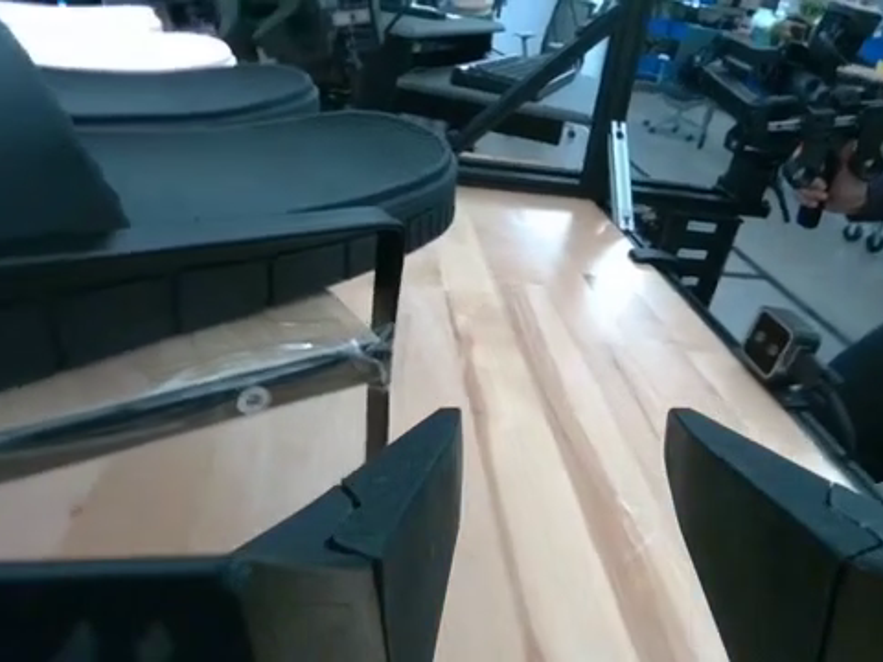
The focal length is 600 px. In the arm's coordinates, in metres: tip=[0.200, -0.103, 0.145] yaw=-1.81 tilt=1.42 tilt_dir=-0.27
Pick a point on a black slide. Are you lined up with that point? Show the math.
Black slide: at (201, 166)
Spot straight below the gripper: below the image
Offset right in the image ≈ -0.101 m
Offset up in the image ≈ 0.075 m
Image right, in the arm's axes = (cos(yaw), sin(yaw)) = (cos(-1.81), sin(-1.81)) = (-0.237, -0.972)
Image up, in the arm's axes = (-sin(yaw), cos(yaw)) = (0.972, -0.237)
Move = offset right × image right + offset up × image up = -0.101 × (-0.237, -0.972) + 0.075 × (0.972, -0.237) = (0.097, 0.080) m
Target = tip + move = (0.200, -0.103) + (0.097, 0.080) = (0.297, -0.023) m
Distance to move = √(0.097² + 0.080²) = 0.126 m
Lined up (within 0.02 m)? 0.126 ≥ 0.02, so no
